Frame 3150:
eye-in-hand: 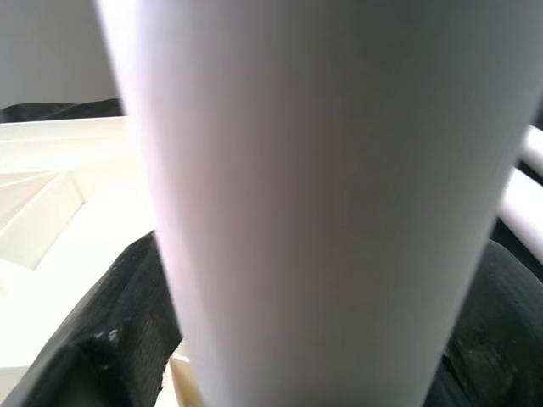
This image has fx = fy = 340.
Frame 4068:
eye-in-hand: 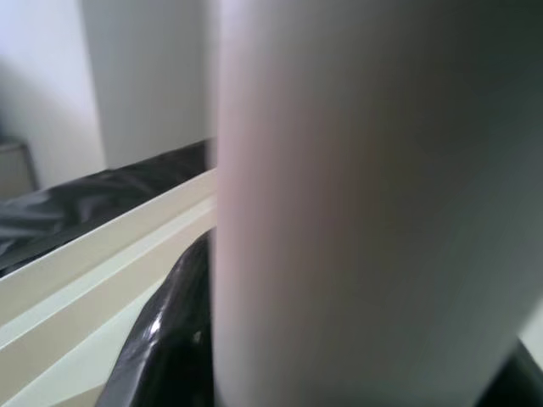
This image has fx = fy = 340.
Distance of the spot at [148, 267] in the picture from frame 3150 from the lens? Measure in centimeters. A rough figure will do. 7 centimetres
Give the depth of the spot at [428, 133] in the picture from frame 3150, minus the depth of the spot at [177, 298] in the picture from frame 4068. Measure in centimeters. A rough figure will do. -2 centimetres
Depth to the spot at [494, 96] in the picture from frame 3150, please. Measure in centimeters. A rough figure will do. 5 centimetres
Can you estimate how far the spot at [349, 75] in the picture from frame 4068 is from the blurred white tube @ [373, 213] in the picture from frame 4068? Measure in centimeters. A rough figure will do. 2 centimetres
